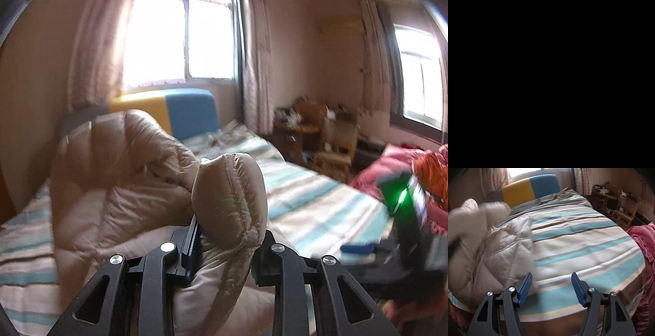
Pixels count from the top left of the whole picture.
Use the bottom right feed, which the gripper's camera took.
Question: Which is closer: pixel column 604, row 205, the bed at pixel column 577, row 248?
Answer: The bed at pixel column 577, row 248

Question: Which is closer: pixel column 587, row 196, pixel column 565, row 304?
Answer: Pixel column 565, row 304

Question: Which is closer: pixel column 610, row 273, pixel column 544, row 212?
Answer: Pixel column 610, row 273

Question: Which is closer: pixel column 542, row 304, pixel column 543, row 271?
Answer: Pixel column 542, row 304

Question: how far is it pixel column 604, row 205 to the bed at pixel column 577, row 248
Report lengths in metres.
Answer: 1.385 m

